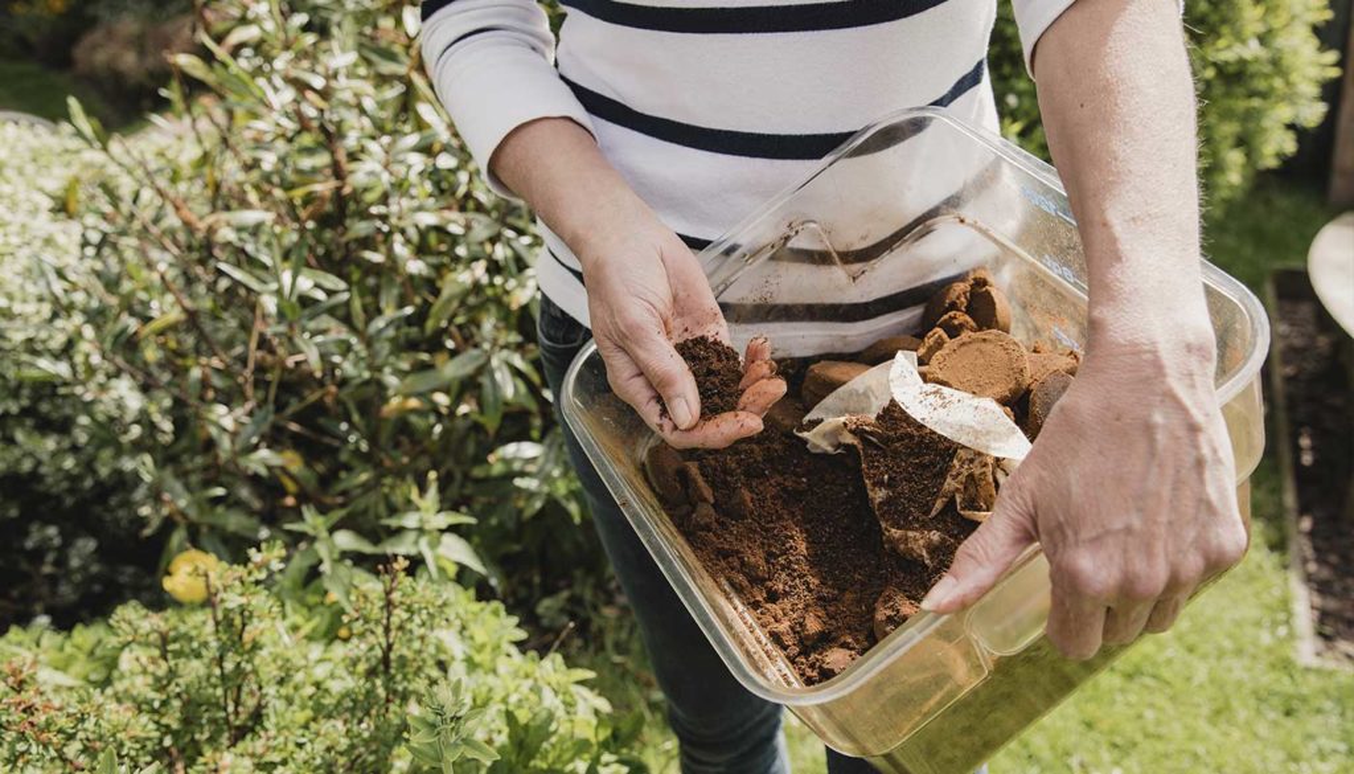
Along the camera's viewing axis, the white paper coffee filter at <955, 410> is 36.2 inches out.
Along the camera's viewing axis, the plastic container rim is 33.2 inches out.
